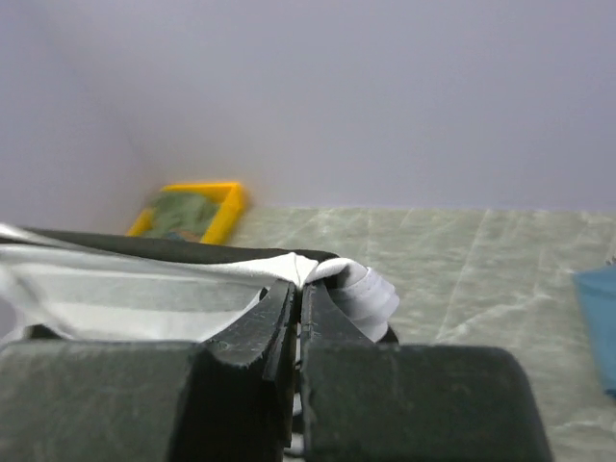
> At what distance from the camera does the spot at 501,281 appear?
It's roughly 63.4 cm from the lens.
> Tell me the distance from the viewpoint to the spot at 31,104.
Somewhere near 73.4 cm.
> Find the distance between the spot at 479,77 and the camera.
About 56.7 cm from the camera.
